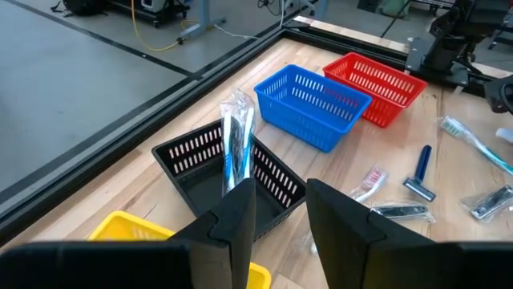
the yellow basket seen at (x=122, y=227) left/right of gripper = left
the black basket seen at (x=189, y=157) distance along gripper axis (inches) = 8.3
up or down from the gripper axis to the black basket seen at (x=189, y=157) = down
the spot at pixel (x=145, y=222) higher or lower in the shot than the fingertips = lower
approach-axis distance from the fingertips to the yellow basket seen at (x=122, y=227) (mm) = 100
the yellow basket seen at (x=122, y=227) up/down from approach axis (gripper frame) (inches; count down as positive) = 3.7
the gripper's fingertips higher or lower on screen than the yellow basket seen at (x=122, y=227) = higher
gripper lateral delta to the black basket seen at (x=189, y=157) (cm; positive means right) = -9.9
